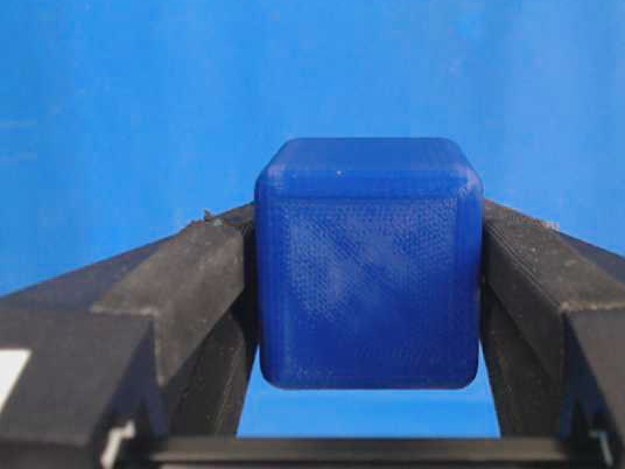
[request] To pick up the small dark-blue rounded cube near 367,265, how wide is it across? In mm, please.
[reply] roughly 39 mm
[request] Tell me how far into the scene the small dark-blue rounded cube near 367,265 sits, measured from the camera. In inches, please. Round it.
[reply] roughly 5 in
